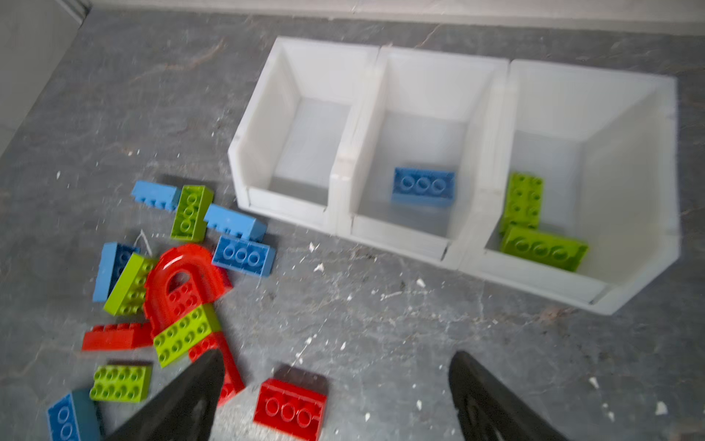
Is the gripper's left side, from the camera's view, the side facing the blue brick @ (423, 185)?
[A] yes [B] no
[B]
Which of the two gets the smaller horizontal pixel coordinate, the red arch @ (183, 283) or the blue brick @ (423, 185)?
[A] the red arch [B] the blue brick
[A]
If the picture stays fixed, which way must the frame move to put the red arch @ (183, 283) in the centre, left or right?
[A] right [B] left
[B]
